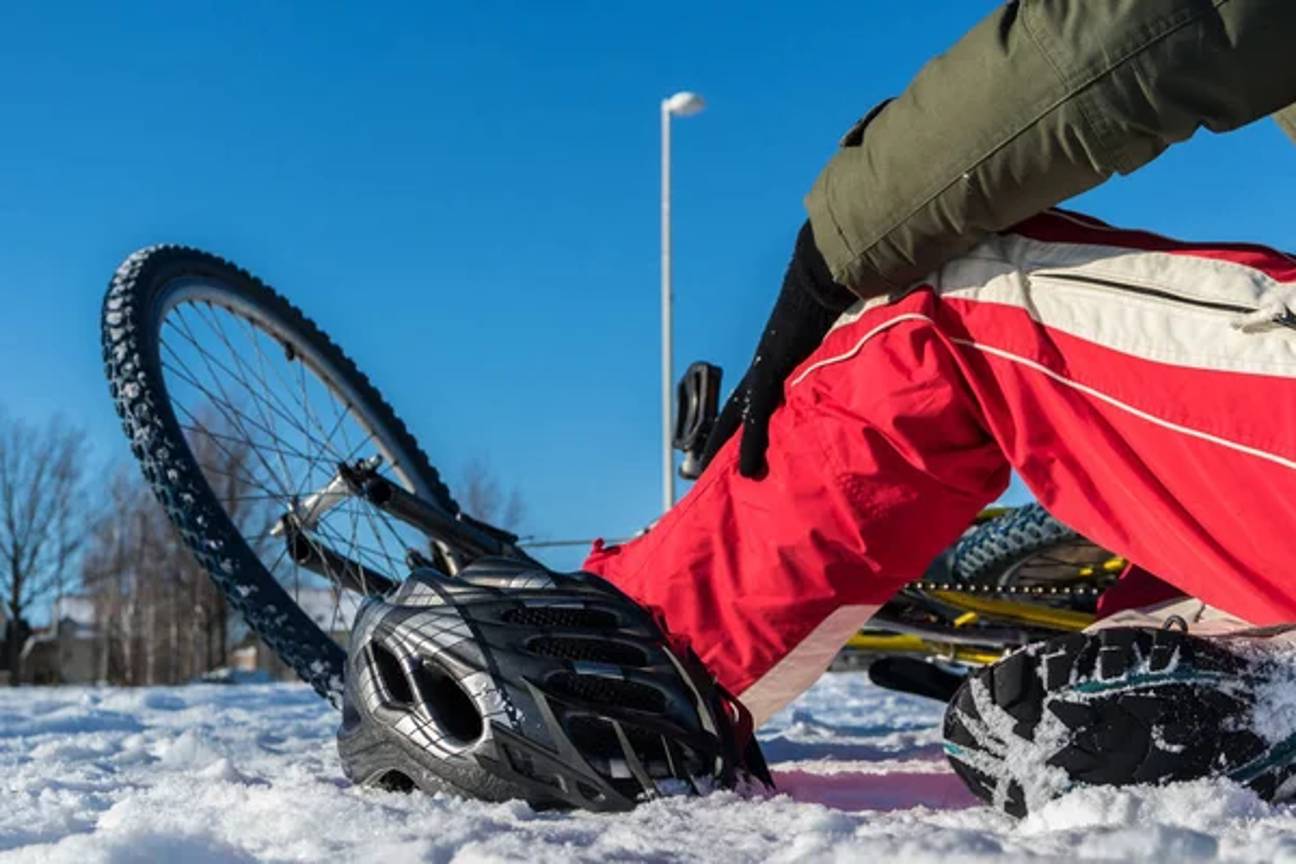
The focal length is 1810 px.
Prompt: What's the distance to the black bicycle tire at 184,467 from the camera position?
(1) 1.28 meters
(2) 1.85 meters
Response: (2) 1.85 meters

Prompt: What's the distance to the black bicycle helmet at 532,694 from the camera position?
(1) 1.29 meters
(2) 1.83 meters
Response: (1) 1.29 meters

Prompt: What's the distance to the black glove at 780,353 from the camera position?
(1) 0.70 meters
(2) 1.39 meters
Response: (2) 1.39 meters

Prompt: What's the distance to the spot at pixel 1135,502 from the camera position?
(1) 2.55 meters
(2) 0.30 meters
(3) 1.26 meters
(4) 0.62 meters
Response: (3) 1.26 meters

